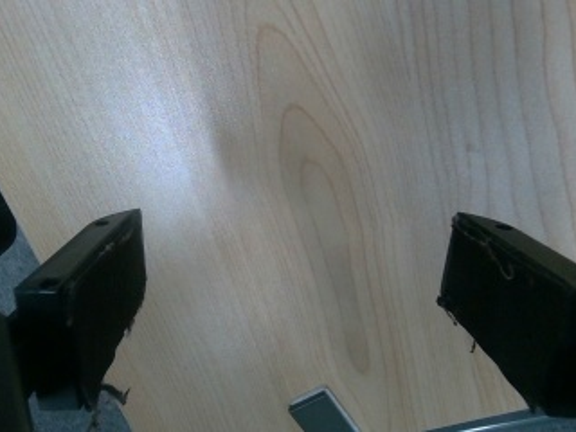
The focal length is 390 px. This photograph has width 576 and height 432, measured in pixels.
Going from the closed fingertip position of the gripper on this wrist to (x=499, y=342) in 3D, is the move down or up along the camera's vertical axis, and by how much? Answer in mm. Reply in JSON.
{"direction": "down", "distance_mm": 20}

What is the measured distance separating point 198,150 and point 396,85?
0.256ft

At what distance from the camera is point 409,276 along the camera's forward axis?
0.171m

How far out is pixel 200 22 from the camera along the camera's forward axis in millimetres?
138

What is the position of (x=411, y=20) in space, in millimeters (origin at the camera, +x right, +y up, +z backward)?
(43, 69, -141)

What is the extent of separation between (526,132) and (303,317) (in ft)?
0.377

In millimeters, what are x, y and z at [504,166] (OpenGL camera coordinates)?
(83, 19, -158)

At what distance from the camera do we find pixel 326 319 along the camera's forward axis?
176 millimetres

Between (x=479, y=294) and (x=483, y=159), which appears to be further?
(x=483, y=159)

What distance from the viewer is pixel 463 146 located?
155 mm

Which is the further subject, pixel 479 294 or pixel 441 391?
pixel 441 391

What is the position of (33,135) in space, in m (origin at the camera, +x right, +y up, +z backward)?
(-0.101, 0.032, -0.147)

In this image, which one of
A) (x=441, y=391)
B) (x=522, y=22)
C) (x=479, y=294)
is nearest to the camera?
(x=479, y=294)

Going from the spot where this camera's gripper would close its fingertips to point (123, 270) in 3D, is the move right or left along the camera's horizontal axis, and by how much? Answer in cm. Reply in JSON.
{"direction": "left", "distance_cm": 3.6}

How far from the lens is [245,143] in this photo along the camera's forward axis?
0.152 metres

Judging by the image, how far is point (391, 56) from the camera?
0.144 m

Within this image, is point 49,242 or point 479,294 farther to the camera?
point 49,242

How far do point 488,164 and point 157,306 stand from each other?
15.0 cm

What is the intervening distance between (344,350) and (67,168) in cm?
14.4

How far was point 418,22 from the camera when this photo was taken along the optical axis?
0.141 m

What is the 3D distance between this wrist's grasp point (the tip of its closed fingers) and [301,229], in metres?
0.051

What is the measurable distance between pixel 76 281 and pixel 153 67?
103 mm

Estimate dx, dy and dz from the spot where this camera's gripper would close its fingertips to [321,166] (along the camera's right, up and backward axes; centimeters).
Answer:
(1.4, 2.6, -4.3)

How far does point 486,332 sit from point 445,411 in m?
0.129

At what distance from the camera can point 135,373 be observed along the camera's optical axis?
182mm

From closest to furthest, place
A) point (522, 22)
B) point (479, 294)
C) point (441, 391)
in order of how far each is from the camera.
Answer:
point (479, 294) → point (522, 22) → point (441, 391)

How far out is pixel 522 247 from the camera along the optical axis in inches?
3.23
